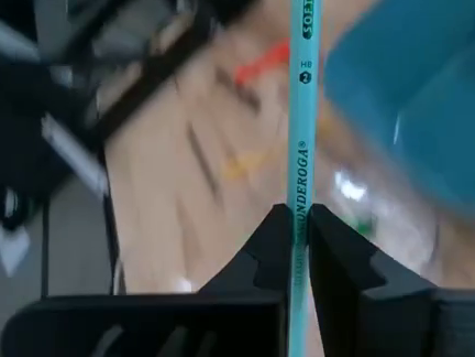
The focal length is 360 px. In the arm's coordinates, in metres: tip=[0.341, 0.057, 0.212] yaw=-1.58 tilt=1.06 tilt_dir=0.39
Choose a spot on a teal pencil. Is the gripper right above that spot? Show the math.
Teal pencil: at (302, 126)
Going straight down, the gripper lands at: (455, 320)
Offset right in the picture ≈ 0.014 m (as if seen from straight overhead; perspective puts the point's pixel left of the landing spot)
Offset up in the picture ≈ 0.015 m
Picture right, in the arm's axes = (cos(yaw), sin(yaw)) = (cos(-1.58), sin(-1.58)) = (-0.009, -1.000)
Picture up, in the arm's axes = (-sin(yaw), cos(yaw)) = (1.000, -0.009)
Move = offset right * picture right + offset up * picture up = 0.014 * (-0.009, -1.000) + 0.015 * (1.000, -0.009) = (0.015, -0.014) m
New position = tip + move = (0.341, 0.057) + (0.015, -0.014) = (0.356, 0.043) m
Distance to move = sqrt(0.015^2 + (-0.014)^2) = 0.021 m
Lined up (within 0.02 m)? 0.021 >= 0.02, so no
